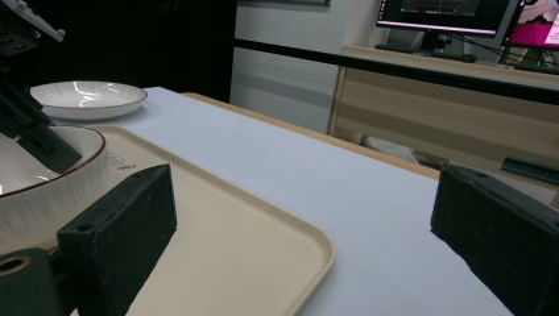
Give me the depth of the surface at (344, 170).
Approximately 0.388 m.
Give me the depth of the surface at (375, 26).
Approximately 1.574 m.
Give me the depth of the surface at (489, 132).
Approximately 1.152 m.
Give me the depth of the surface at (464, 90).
Approximately 1.164 m.
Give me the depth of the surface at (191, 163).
Approximately 0.325 m.
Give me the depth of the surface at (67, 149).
Approximately 0.236 m.
